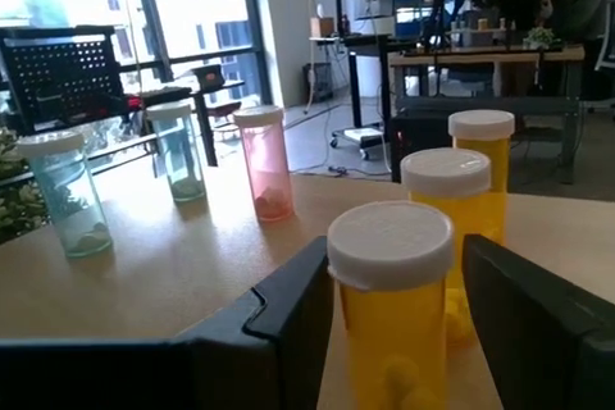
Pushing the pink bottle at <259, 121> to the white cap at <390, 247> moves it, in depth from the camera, closer
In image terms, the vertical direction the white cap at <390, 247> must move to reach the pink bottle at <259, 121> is up.
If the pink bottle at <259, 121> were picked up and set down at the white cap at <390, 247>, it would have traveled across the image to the right.
